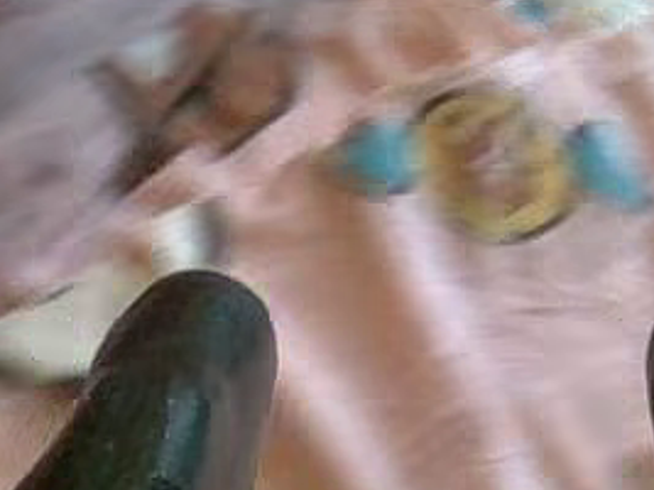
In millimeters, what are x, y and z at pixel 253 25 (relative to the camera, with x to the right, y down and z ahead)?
(-44, -130, 602)

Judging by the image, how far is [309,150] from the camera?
16.51 inches

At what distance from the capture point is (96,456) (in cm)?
6.7

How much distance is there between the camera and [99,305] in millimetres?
370

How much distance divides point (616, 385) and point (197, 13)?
33.4 cm

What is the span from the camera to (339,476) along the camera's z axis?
12.58 inches

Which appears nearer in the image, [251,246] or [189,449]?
[189,449]

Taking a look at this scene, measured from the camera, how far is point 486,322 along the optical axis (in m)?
0.372

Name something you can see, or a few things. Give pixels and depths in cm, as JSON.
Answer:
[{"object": "hanging blanket", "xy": [486, 407], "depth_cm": 34.3}]

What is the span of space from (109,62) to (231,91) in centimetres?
7.1

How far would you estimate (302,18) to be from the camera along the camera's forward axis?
24.47 inches

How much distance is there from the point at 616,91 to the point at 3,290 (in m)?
0.290

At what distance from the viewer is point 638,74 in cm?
47.8

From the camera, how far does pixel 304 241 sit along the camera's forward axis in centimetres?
38.8

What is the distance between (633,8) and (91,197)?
1.214 feet

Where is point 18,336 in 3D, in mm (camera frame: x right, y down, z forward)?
(-109, 33, 359)

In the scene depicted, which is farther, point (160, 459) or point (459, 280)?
point (459, 280)

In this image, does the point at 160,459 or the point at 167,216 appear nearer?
the point at 160,459
